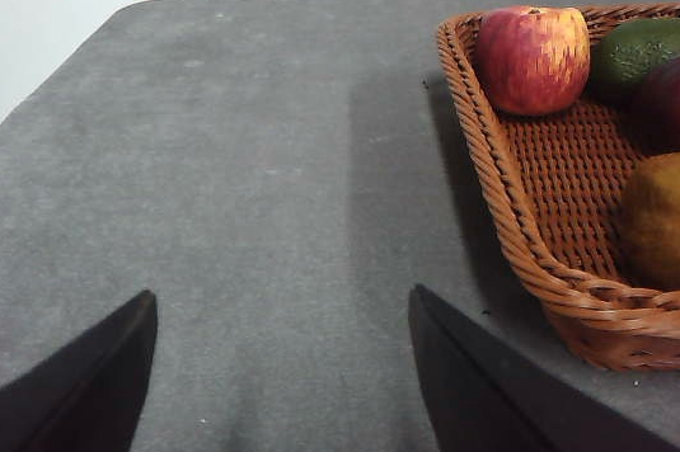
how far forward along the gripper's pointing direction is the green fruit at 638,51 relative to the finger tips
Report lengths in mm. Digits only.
260
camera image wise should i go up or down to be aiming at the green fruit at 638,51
up
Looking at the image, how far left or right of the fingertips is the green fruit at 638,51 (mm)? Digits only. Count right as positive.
220
